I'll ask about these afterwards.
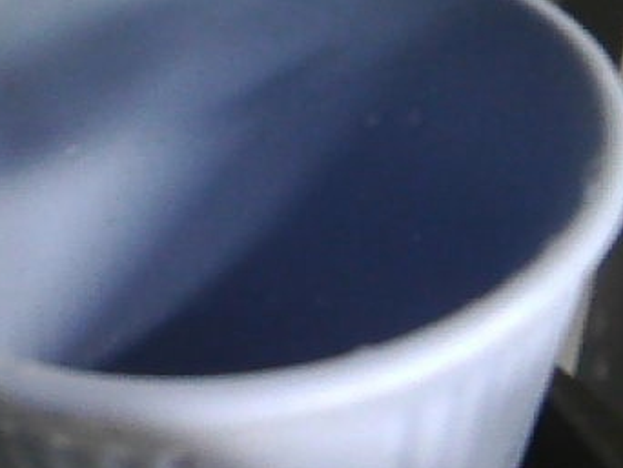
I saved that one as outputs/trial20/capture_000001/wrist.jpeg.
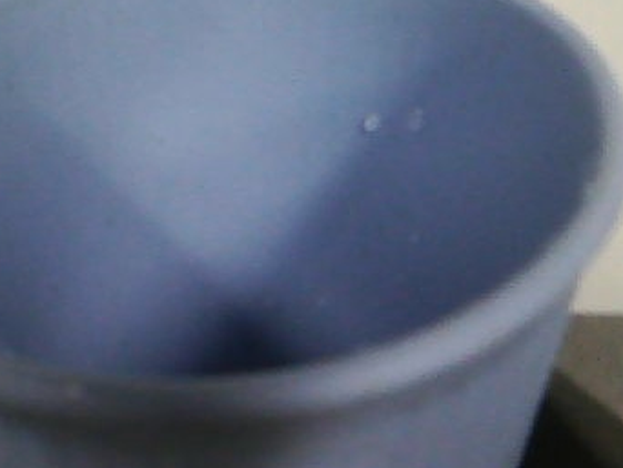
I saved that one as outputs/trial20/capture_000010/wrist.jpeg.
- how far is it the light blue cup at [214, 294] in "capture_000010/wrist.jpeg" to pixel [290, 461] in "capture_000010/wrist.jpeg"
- A straight line from the light blue cup at [214, 294] in "capture_000010/wrist.jpeg" to pixel [290, 461] in "capture_000010/wrist.jpeg" would be 0.092 m long.
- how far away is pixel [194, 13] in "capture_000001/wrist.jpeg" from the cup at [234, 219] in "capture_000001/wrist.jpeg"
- The distance from the cup at [234, 219] in "capture_000001/wrist.jpeg" to pixel [194, 13] in "capture_000001/wrist.jpeg" is 0.036 m.
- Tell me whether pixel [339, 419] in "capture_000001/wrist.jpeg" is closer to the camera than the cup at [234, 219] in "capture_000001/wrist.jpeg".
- Yes
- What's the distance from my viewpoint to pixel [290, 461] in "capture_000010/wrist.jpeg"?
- The depth at pixel [290, 461] in "capture_000010/wrist.jpeg" is 0.070 m.
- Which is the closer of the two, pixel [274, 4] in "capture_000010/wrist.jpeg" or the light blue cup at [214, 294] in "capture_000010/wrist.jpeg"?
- Between pixel [274, 4] in "capture_000010/wrist.jpeg" and the light blue cup at [214, 294] in "capture_000010/wrist.jpeg", the one that comes first in depth is pixel [274, 4] in "capture_000010/wrist.jpeg".
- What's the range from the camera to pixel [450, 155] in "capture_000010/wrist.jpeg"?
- In camera coordinates, pixel [450, 155] in "capture_000010/wrist.jpeg" has a depth of 0.123 m.
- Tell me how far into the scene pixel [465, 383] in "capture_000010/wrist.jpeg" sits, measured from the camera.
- Seen from the camera, pixel [465, 383] in "capture_000010/wrist.jpeg" lies at a depth of 0.072 m.
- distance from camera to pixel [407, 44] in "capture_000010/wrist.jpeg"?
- Along the camera's viewing axis, pixel [407, 44] in "capture_000010/wrist.jpeg" is 0.127 m out.
